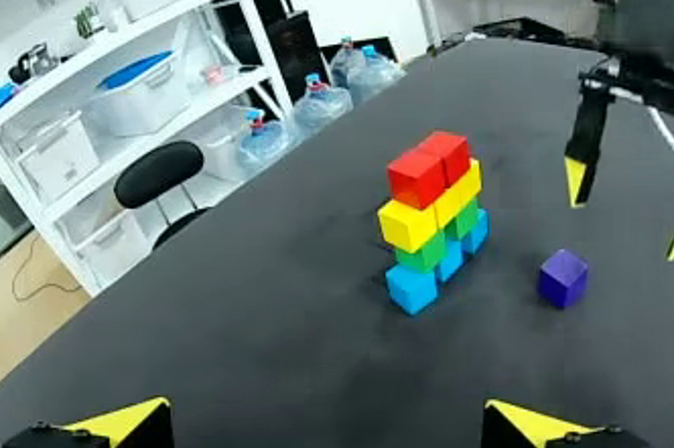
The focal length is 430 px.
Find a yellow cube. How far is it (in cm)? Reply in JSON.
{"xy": [407, 226], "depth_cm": 30.4}
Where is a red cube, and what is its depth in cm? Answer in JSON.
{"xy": [415, 171], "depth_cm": 29.4}
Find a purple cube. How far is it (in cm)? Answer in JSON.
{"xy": [563, 276], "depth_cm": 29.3}
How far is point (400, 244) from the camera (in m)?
0.320
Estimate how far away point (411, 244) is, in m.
0.312
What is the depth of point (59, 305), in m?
1.883
